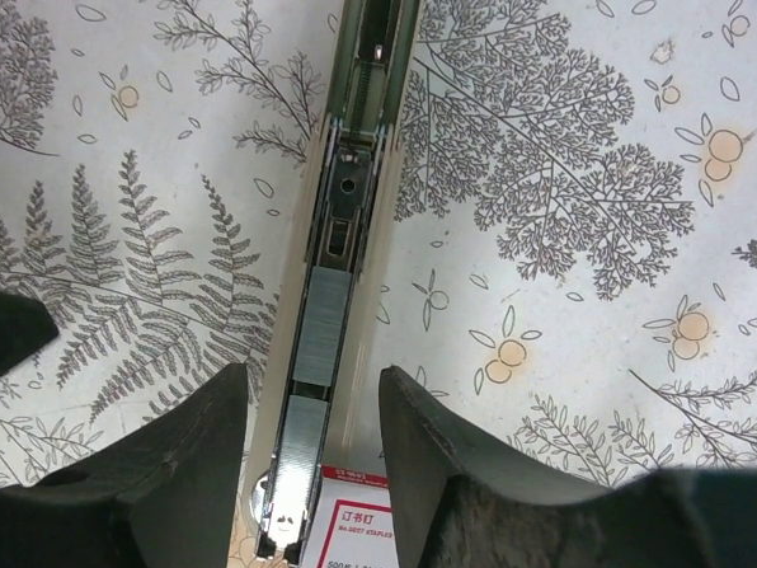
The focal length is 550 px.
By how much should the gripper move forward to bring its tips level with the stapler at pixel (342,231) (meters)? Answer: roughly 0.039 metres
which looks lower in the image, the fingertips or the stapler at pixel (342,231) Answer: the fingertips
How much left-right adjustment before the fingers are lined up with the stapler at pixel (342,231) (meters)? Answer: 0.009 metres to the right
